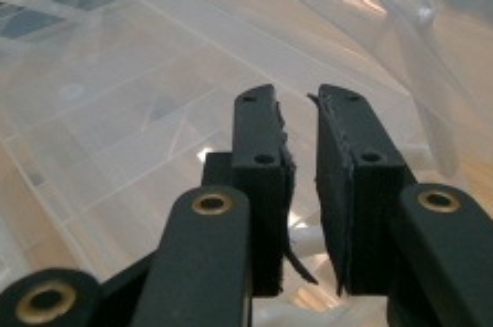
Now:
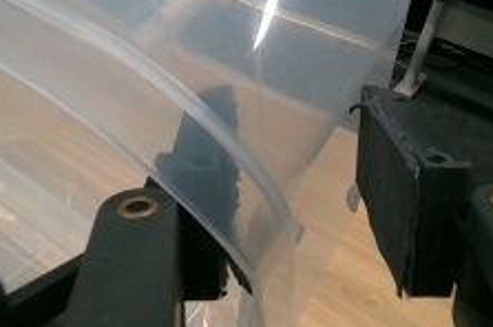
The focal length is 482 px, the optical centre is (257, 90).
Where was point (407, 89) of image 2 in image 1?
out of view
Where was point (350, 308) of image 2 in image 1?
out of view
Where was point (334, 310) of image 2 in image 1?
out of view
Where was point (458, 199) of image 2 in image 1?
on the gripper
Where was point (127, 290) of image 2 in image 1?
on the gripper
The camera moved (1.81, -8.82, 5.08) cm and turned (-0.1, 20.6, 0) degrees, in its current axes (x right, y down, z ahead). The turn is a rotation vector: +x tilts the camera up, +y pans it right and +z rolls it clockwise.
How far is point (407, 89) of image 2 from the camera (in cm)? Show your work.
Same point in image 1: out of view, so can't triangulate
Estimated depth ≈ 176.8 cm
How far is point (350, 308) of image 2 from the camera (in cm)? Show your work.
Same point in image 1: out of view, so can't triangulate
Estimated depth ≈ 35.2 cm
